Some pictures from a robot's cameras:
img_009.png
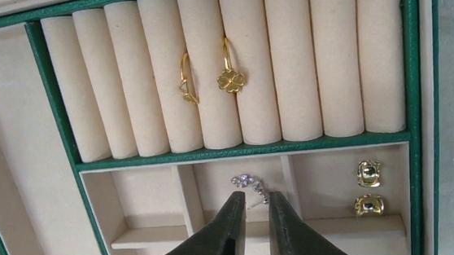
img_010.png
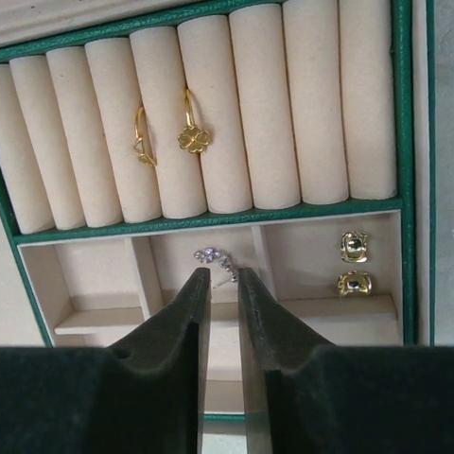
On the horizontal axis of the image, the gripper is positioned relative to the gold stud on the left.
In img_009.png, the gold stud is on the right.
